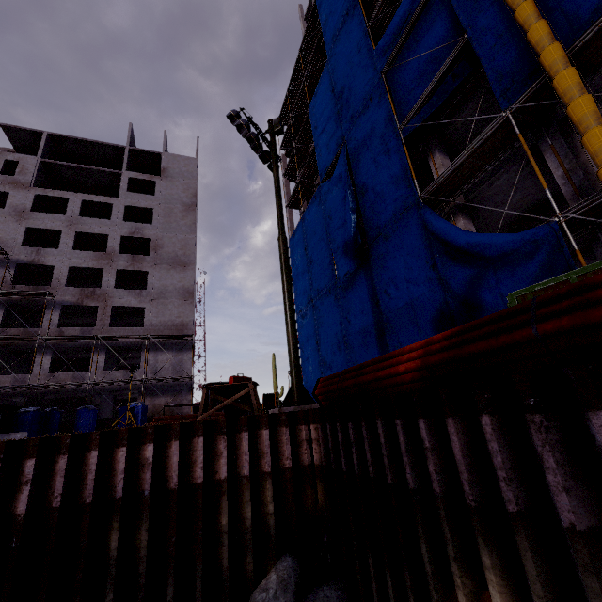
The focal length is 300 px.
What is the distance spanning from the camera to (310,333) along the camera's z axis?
23484 millimetres

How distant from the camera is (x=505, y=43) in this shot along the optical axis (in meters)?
9.42

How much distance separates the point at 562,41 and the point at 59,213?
1705 inches

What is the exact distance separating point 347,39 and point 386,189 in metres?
12.0

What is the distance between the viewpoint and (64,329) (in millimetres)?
27047

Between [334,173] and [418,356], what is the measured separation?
58.8ft

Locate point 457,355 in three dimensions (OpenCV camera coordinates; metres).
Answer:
(1.91, 0.66, 3.68)

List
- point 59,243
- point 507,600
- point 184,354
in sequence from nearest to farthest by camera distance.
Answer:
point 507,600, point 184,354, point 59,243

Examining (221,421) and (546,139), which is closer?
(221,421)

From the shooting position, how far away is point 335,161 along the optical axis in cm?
2084

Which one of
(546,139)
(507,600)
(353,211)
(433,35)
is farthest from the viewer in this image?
(353,211)

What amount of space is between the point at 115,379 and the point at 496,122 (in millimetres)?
31393

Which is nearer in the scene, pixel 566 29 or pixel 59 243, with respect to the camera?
pixel 566 29

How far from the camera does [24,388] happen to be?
24375 mm

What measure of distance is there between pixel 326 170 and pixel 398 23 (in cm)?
870

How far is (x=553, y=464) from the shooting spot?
2578 mm

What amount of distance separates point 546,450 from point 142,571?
6.94m

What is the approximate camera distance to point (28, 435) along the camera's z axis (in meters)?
19.9

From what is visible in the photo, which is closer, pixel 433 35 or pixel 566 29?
pixel 566 29

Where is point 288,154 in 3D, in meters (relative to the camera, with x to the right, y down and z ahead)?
(-1.64, -18.94, 38.97)

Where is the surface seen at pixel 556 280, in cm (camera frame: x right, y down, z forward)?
(456, -36, 537)

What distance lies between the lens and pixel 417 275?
12758 mm

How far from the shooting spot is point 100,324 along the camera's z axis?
28156mm
